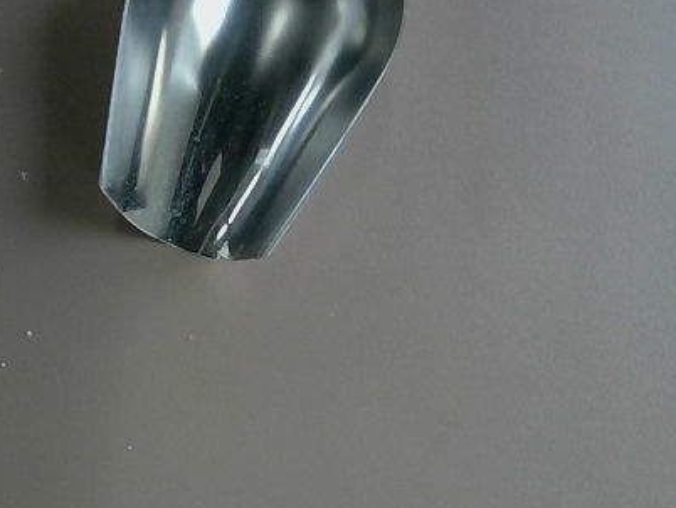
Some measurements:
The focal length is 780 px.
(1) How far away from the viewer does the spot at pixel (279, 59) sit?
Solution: The spot at pixel (279, 59) sits about 29.4 cm away.
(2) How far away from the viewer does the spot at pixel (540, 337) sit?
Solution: The spot at pixel (540, 337) sits about 33.2 cm away.
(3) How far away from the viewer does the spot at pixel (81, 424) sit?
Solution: The spot at pixel (81, 424) sits about 31.5 cm away.
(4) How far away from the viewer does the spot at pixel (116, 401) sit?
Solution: The spot at pixel (116, 401) sits about 31.6 cm away.
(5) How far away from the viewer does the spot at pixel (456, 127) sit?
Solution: The spot at pixel (456, 127) sits about 32.4 cm away.
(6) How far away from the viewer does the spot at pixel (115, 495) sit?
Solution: The spot at pixel (115, 495) sits about 31.8 cm away.
